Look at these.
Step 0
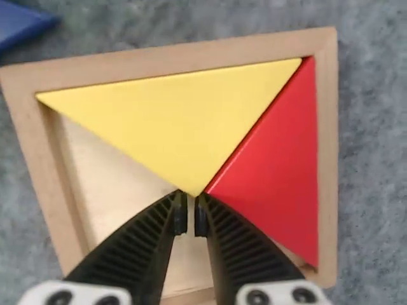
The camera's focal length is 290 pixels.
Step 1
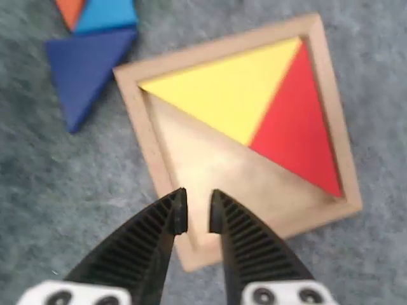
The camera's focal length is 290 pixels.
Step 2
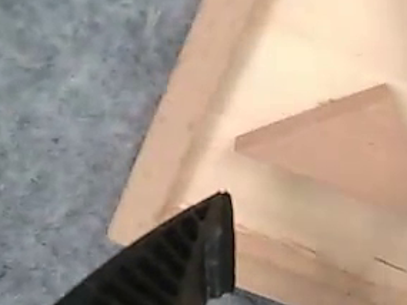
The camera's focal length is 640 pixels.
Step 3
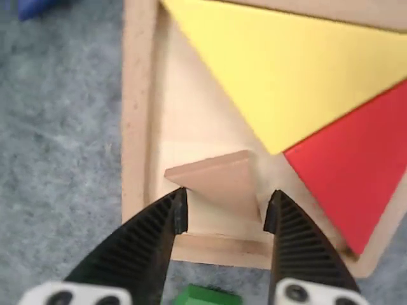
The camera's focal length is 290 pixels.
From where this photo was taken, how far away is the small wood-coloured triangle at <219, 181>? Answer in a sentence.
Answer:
The small wood-coloured triangle at <219, 181> is at a depth of 11.8 centimeters.
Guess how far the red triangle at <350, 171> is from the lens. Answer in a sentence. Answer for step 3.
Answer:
The depth at the red triangle at <350, 171> is 11.5 centimeters.
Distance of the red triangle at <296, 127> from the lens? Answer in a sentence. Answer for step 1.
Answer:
The red triangle at <296, 127> sits 17.1 centimeters from the camera.
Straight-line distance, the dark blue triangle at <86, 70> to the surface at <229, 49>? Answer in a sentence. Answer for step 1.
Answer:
A straight line from the dark blue triangle at <86, 70> to the surface at <229, 49> would be 7.7 centimeters long.
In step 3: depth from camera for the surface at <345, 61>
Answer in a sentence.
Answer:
Relative to the camera, the surface at <345, 61> sits at a depth of 9.5 centimeters.
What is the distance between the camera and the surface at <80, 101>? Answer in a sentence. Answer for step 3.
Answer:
Relative to the camera, the surface at <80, 101> sits at a depth of 11.1 centimeters.
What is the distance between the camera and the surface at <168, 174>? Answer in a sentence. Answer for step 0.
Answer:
The surface at <168, 174> lies at roughly 11.5 centimeters from the camera.
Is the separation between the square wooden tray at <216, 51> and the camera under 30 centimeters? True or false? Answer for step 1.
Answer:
True.
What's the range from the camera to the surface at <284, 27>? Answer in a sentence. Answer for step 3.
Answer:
The depth of the surface at <284, 27> is 9.1 centimeters.
